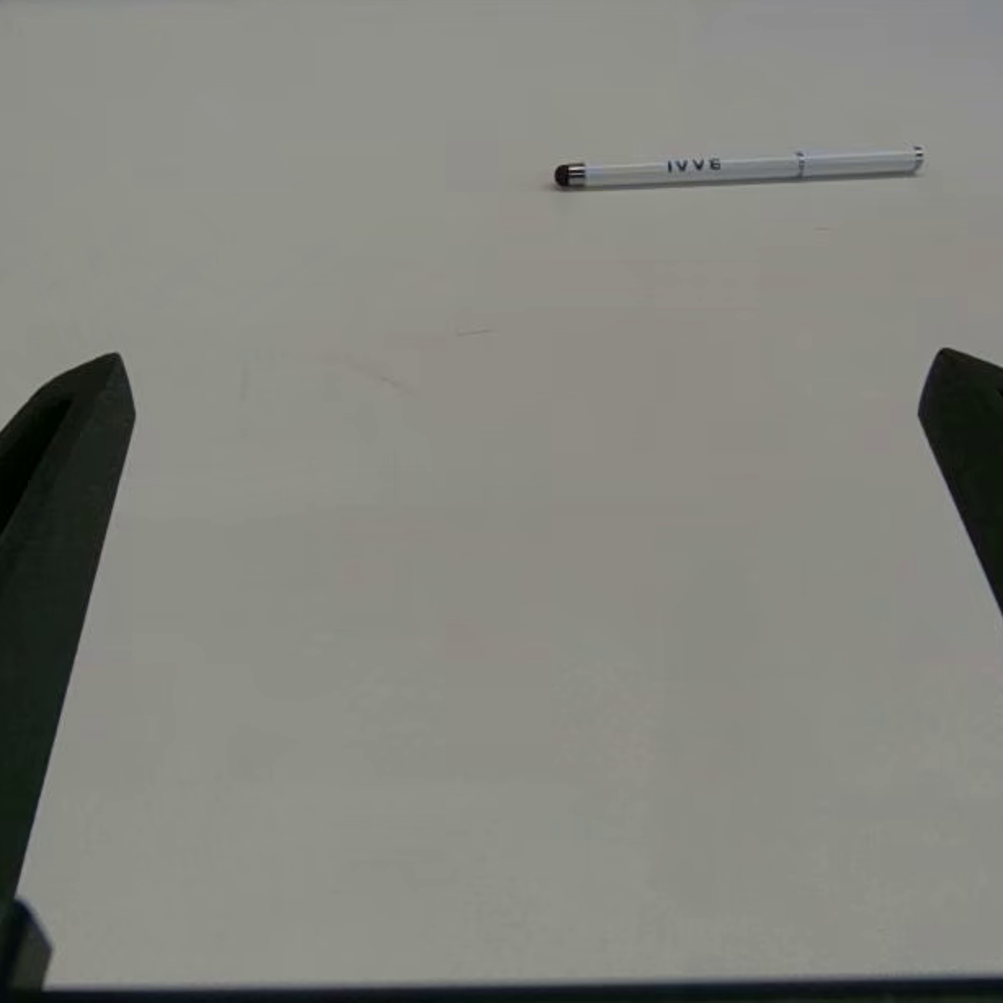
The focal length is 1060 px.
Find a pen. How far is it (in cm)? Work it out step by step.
Location: (806, 164)
Endpoints: (554, 175), (923, 159)
Size in the image = √((923 − 554)² + (175 − 159)²) = 369 px
Real size ≈ 14.3 cm
Depth = focal length × real size ÷ size in the image = 1060 × 14.3 ÷ 369 = 41.1 cm
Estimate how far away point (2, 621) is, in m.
0.082
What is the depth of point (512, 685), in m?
0.233
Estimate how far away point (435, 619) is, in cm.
24.9
